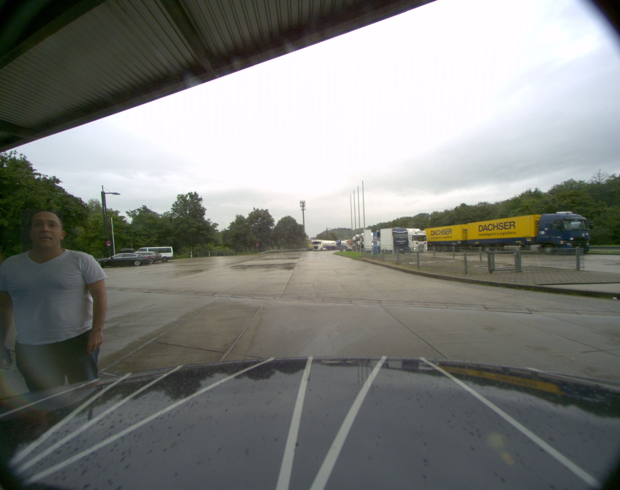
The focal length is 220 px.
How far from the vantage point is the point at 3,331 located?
1.39m

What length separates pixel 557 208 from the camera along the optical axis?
3390 cm

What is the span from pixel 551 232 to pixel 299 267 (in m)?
23.8

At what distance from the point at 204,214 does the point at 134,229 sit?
11932mm

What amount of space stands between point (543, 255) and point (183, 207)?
49303 mm

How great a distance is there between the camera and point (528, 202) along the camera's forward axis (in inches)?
1461

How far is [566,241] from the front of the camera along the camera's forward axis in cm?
1930

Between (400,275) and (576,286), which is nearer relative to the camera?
(576,286)

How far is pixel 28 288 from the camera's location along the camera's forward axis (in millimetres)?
1478

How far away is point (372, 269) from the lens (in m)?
13.8

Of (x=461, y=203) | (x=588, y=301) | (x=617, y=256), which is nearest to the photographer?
(x=588, y=301)

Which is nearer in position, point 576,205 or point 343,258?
point 343,258

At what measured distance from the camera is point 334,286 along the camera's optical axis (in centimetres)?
871

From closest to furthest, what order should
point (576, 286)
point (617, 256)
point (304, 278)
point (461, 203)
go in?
point (576, 286), point (304, 278), point (617, 256), point (461, 203)

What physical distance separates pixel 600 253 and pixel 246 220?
59936mm

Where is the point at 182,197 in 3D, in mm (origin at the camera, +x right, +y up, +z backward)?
(-24986, 9663, -42317)

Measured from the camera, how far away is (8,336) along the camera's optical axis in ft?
4.56

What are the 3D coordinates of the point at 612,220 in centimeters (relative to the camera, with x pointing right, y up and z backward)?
(4345, 390, -3143)

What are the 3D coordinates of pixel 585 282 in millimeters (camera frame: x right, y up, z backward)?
(9131, -1159, -7239)

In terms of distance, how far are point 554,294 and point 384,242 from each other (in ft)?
60.8

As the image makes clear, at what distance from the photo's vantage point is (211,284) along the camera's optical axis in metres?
10.0

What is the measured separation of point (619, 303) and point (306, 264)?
1606 centimetres

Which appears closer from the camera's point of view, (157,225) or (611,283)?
(611,283)
